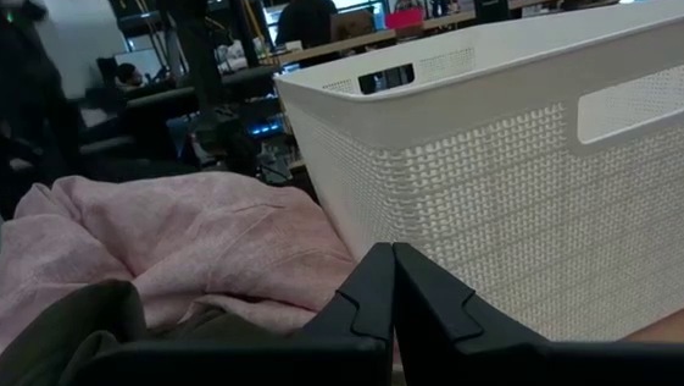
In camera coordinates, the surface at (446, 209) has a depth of 187 millimeters.
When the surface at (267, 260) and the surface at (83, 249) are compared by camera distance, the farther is the surface at (83, 249).
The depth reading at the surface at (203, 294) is 343 millimeters.
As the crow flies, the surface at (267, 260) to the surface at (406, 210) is 182 millimeters.
